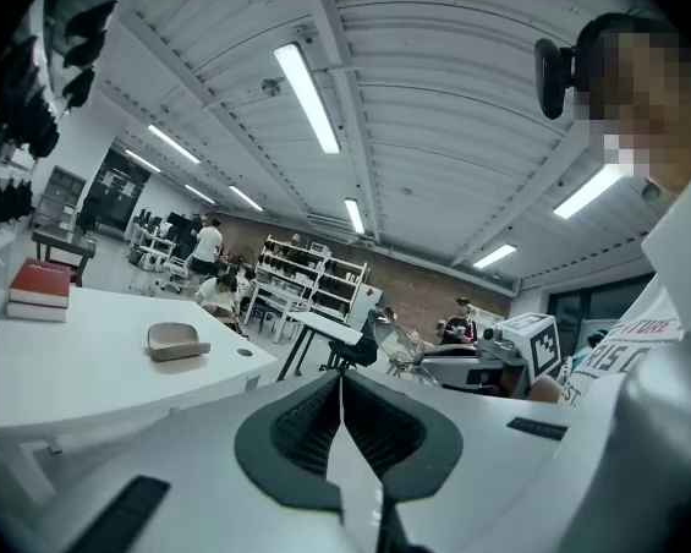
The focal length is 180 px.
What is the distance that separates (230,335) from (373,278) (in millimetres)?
4155

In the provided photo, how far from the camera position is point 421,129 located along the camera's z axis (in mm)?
1535

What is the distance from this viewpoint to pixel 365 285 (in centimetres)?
432.5

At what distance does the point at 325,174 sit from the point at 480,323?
4698 mm

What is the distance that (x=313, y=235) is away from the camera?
4.993 meters

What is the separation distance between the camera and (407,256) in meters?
4.519

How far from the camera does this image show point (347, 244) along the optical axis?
4.887 meters

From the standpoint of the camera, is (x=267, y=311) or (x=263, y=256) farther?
(x=263, y=256)

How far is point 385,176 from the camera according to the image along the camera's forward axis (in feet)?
8.313

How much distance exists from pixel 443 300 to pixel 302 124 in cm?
456.1

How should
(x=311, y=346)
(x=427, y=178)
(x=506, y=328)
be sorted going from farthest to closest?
(x=311, y=346) > (x=427, y=178) > (x=506, y=328)

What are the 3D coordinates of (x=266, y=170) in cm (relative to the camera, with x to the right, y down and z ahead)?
(-146.5, -199.2, 301.7)

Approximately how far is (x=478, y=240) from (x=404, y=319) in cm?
244.8

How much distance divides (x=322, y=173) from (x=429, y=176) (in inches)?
70.27

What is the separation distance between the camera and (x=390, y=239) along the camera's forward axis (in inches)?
180.16

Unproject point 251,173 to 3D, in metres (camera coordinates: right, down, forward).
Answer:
(-2.101, -2.357, 3.582)

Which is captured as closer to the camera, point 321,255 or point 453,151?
point 453,151

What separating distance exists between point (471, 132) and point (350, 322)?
391.7 cm

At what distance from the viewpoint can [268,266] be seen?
4.723 metres

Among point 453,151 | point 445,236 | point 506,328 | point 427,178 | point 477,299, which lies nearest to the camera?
point 506,328

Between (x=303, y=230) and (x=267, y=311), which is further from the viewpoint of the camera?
(x=303, y=230)

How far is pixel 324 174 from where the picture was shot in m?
2.991

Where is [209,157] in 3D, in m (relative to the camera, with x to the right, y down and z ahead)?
(-3.058, -2.761, 3.196)
